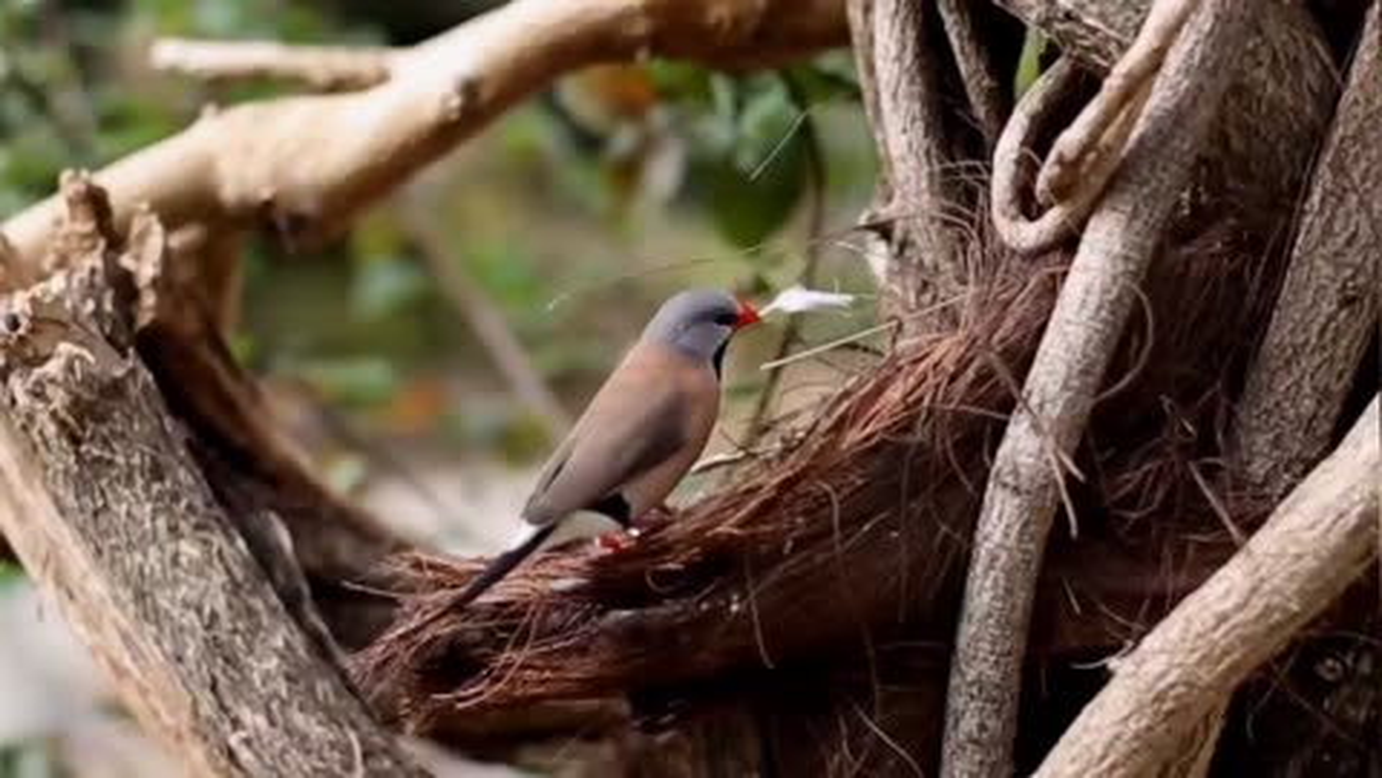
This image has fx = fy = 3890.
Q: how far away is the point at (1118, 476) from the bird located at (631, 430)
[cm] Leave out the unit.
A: 16
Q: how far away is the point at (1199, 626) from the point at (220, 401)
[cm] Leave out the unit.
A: 60
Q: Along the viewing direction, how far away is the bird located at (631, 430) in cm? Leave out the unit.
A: 124
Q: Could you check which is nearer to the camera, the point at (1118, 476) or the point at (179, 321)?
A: point at (1118, 476)
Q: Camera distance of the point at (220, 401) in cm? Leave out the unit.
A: 164
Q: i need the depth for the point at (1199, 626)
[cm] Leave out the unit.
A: 116
